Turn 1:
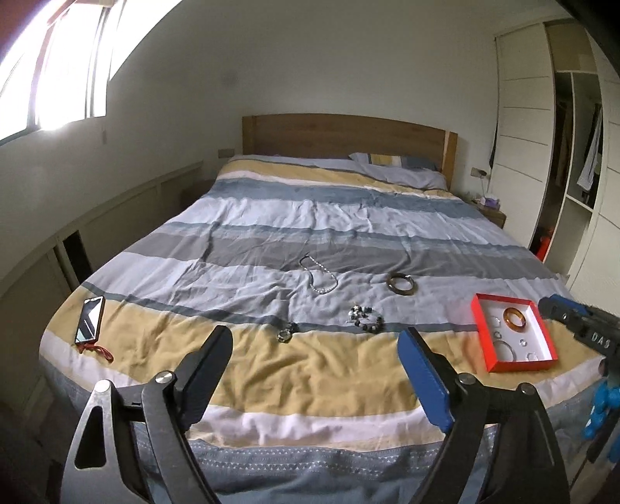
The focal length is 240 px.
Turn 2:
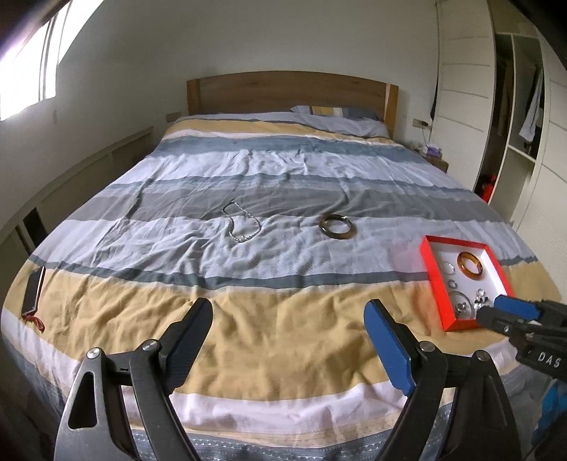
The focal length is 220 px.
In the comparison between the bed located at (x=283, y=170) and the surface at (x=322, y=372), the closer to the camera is the surface at (x=322, y=372).
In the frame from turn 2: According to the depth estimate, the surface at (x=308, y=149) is 0.99 m from the camera.
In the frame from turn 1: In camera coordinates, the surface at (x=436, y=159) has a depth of 1.74 m.
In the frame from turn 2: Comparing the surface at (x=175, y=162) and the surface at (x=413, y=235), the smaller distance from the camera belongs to the surface at (x=413, y=235).
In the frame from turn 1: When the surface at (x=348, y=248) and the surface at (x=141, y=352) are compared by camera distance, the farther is the surface at (x=348, y=248).
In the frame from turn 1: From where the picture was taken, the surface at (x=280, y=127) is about 1.74 m away.
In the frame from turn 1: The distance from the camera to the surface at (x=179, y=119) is 1.43 m.
